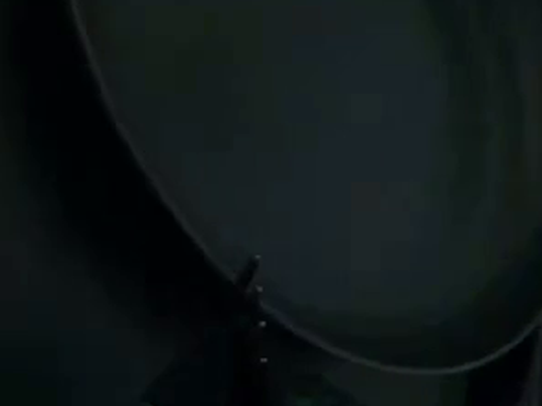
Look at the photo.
Subtracting the depth of point 326,331 from that of point 373,254 gives 3 cm.
Subtracting the depth of point 13,33 from that of point 282,122 gives 5 cm.
Subtracting the depth of point 399,342 from that of point 531,107 gives 7 cm.
Measured in 3D, the distance from point 326,331 to point 373,254 is 4 cm.
